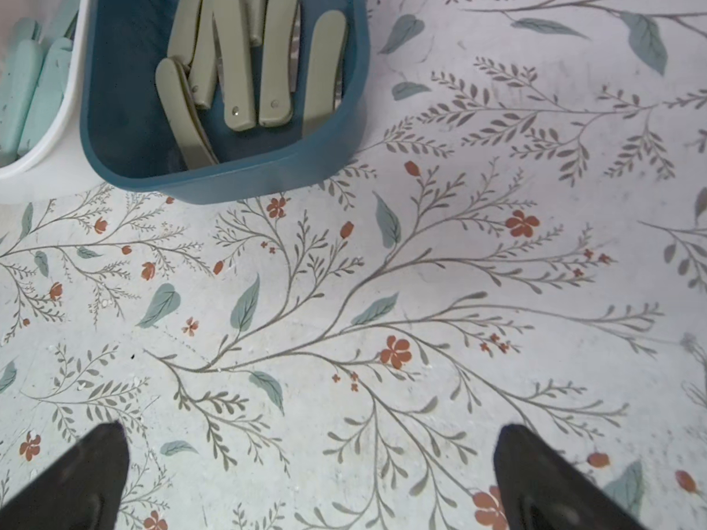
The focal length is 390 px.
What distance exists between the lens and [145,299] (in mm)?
250

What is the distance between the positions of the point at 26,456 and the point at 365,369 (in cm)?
23.4

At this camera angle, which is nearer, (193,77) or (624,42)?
(624,42)

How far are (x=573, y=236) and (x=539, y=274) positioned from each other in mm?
25

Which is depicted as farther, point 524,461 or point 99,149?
point 99,149

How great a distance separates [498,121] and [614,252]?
3.38 inches

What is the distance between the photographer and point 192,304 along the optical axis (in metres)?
0.244

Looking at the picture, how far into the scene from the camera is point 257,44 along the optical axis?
257 millimetres

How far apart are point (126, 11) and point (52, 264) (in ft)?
0.587

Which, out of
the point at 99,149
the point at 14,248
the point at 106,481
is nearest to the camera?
the point at 106,481

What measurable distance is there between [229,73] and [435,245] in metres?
0.172

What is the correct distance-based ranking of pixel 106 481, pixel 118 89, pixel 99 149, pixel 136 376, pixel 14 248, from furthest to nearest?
pixel 14 248, pixel 136 376, pixel 118 89, pixel 99 149, pixel 106 481

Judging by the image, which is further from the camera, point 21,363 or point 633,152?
point 21,363

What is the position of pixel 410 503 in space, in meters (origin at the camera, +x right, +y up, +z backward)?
(0.026, -0.107, -0.205)

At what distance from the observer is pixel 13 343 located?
26.4 centimetres

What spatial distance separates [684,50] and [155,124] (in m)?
0.313

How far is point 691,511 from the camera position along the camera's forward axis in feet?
0.614

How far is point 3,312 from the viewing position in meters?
0.270

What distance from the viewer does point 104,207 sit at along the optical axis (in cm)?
26.9

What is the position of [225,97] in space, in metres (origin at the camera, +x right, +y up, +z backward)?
(-0.088, 0.106, -0.248)

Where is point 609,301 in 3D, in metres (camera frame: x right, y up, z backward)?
(0.122, -0.015, -0.204)

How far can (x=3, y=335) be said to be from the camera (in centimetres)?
26.7

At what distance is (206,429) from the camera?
229 millimetres
